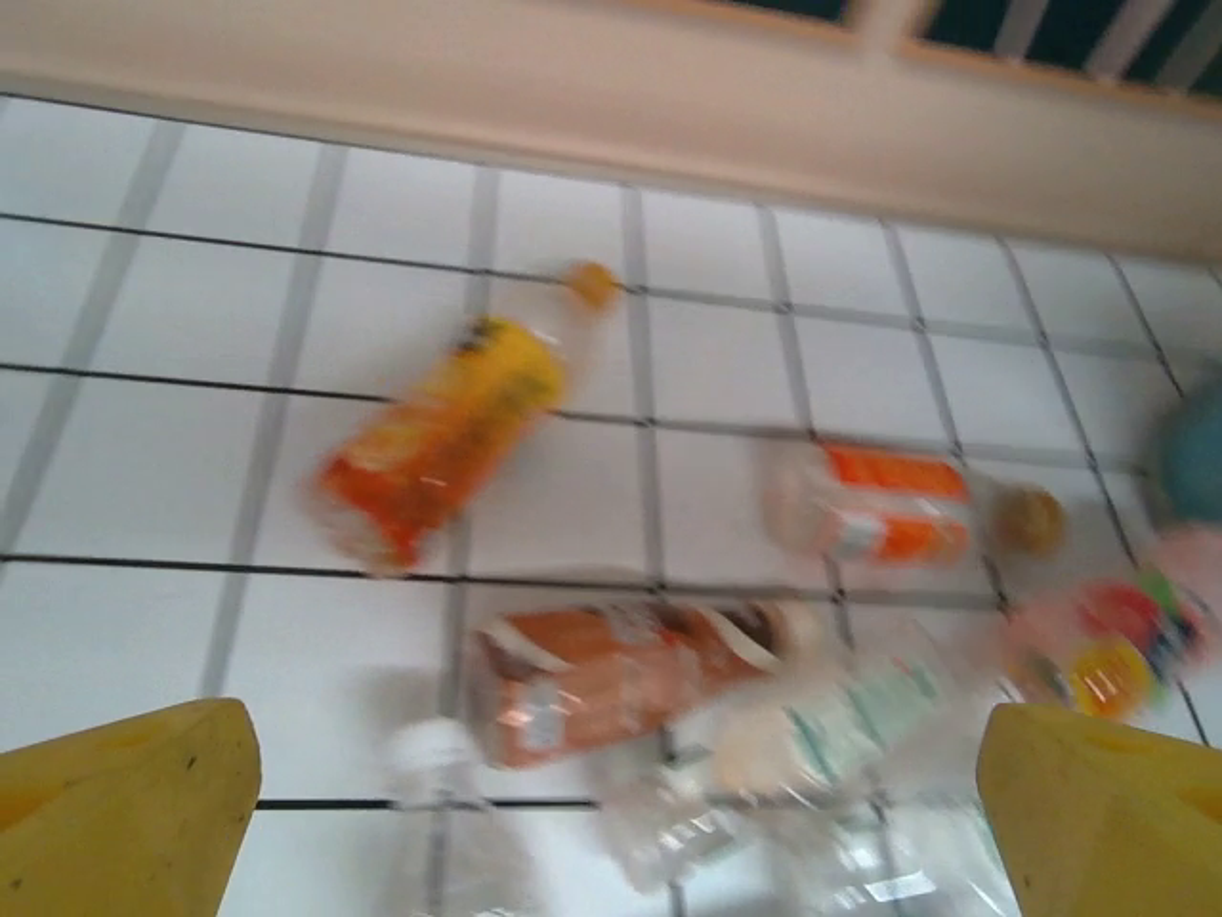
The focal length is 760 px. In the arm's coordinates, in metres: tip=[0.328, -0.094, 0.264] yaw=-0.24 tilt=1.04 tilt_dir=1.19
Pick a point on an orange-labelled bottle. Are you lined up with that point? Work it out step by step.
Orange-labelled bottle: at (396, 482)
Where the gripper would land if lowered vertically: (472, 872)
Offset right in the image ≈ -0.050 m
Offset up in the image ≈ 0.141 m
Image right, in the arm's axes = (cos(yaw), sin(yaw)) = (cos(-0.24), sin(-0.24)) = (0.971, -0.238)
Image up, in the arm's axes = (-sin(yaw), cos(yaw)) = (0.238, 0.971)
Move = offset right * image right + offset up * image up = -0.050 * (0.971, -0.238) + 0.141 * (0.238, 0.971) = (-0.015, 0.149) m
Target = tip + move = (0.328, -0.094) + (-0.015, 0.149) = (0.313, 0.055) m
Distance to move = sqrt((-0.015)^2 + 0.149^2) = 0.150 m
Lined up (within 0.02 m)? 0.150 >= 0.02, so no
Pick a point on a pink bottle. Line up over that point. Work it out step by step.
Pink bottle: at (1100, 648)
Where the gripper would land if lowered vertically: (472, 872)
Offset right in the image ≈ 0.270 m
Offset up in the image ≈ 0.090 m
Image right, in the arm's axes = (cos(yaw), sin(yaw)) = (cos(-0.24), sin(-0.24)) = (0.971, -0.238)
Image up, in the arm's axes = (-sin(yaw), cos(yaw)) = (0.238, 0.971)
Move = offset right * image right + offset up * image up = 0.270 * (0.971, -0.238) + 0.090 * (0.238, 0.971) = (0.284, 0.023) m
Target = tip + move = (0.328, -0.094) + (0.284, 0.023) = (0.612, -0.071) m
Distance to move = sqrt(0.284^2 + 0.023^2) = 0.285 m
Lined up already (within 0.02 m)? 0.285 >= 0.02, so no
